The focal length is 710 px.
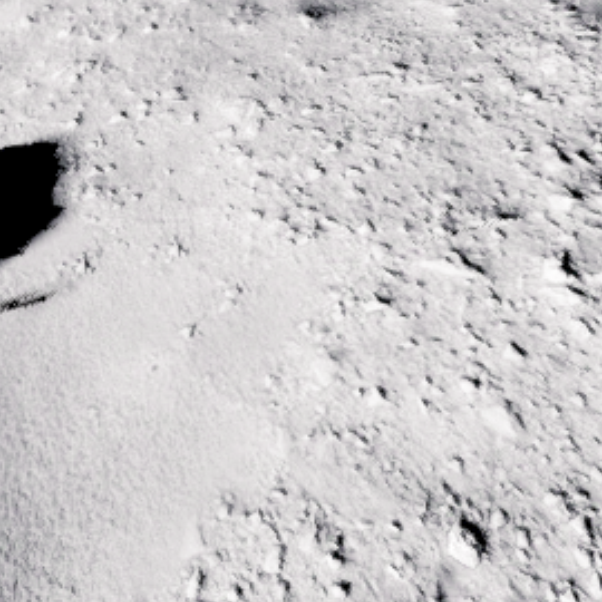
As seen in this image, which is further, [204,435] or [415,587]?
[204,435]

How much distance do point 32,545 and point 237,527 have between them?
0.62m

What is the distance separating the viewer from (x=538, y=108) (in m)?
2.82

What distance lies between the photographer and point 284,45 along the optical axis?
133 inches

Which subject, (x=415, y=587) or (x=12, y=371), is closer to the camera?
(x=415, y=587)

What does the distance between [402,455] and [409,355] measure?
32cm

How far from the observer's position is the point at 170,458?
86.9 inches

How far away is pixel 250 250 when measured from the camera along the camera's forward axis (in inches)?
104

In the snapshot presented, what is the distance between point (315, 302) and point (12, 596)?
126 centimetres

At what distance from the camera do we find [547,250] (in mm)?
2425

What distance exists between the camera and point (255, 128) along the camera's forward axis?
3.05 metres

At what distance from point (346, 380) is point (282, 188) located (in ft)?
2.92

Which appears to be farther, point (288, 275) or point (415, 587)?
point (288, 275)

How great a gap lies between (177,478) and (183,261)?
2.73 ft

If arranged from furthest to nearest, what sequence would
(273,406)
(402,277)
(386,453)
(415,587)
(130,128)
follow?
1. (130,128)
2. (402,277)
3. (273,406)
4. (386,453)
5. (415,587)

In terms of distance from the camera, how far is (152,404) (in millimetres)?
2322

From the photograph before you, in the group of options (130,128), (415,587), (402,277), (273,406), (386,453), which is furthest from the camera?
(130,128)

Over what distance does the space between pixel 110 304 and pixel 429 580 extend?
1.38 meters

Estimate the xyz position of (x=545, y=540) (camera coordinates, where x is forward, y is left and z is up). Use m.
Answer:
(1.93, -0.57, -0.56)

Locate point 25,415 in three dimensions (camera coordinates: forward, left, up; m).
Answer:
(2.36, 0.94, -0.38)

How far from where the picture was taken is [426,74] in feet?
10.0

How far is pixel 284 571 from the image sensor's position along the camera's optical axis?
1974 mm

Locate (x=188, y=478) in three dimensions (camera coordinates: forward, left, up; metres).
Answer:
(2.16, 0.35, -0.51)
